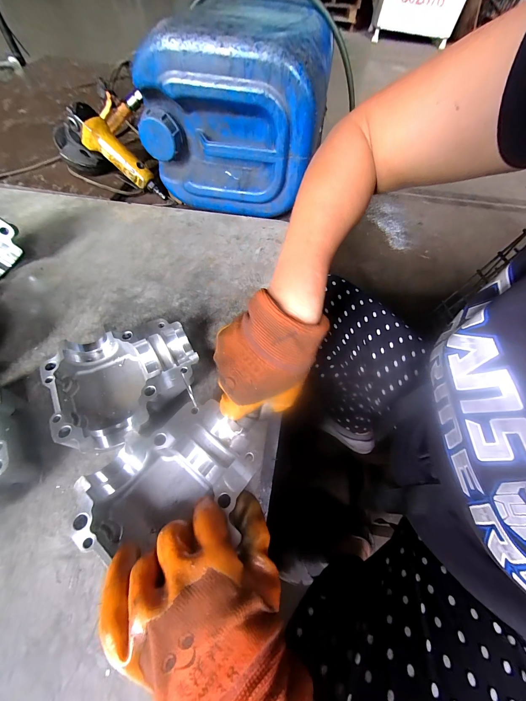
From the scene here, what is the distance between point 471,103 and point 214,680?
38.2cm

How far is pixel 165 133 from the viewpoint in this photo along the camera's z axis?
41.7 cm

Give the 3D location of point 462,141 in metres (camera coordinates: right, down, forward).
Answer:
(0.141, -0.148, 0.180)

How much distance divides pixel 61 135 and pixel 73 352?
0.50 metres

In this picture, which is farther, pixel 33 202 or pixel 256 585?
pixel 33 202

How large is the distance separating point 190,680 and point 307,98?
583 mm

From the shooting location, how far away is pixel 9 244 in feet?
1.21

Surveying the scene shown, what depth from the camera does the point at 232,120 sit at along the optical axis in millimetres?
411

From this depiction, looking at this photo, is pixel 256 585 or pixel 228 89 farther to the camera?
pixel 228 89

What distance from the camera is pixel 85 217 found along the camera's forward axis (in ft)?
1.57

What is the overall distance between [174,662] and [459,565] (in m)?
0.31

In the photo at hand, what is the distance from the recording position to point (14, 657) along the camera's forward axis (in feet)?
0.63

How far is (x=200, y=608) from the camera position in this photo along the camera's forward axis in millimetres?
151

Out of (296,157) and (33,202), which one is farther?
(33,202)

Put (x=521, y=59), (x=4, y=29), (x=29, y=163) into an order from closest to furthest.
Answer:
(x=521, y=59)
(x=29, y=163)
(x=4, y=29)

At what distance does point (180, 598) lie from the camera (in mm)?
153

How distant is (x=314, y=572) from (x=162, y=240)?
0.74m

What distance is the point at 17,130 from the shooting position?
2.088ft

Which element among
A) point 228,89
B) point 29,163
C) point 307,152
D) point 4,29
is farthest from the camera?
point 4,29

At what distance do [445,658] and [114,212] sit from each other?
776 mm

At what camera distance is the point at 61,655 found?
0.19 meters

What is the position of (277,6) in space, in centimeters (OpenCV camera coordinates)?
(2.7, -61.8, 45.9)

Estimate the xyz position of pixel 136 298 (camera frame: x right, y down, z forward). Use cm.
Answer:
(-18.8, -7.7, 38.0)
